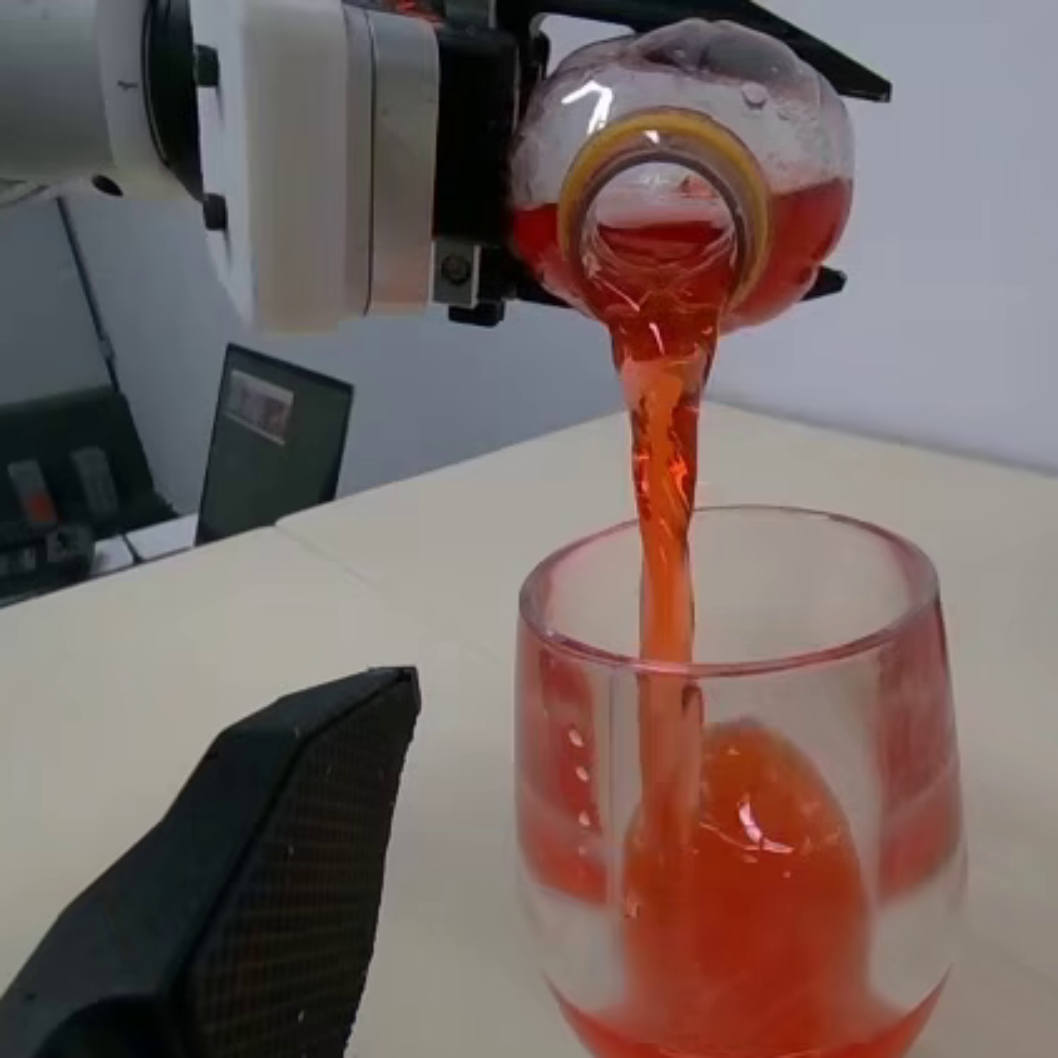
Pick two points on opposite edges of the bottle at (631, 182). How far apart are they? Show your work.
Actual size ≈ 5.9 cm
Edge pixels: (512, 186), (850, 177)
Size in the image = √((850 - 512)² + (186 - 177)²) = 338 px
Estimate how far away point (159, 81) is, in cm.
19.6
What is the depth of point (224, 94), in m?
0.15
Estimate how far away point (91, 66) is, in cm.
19.2
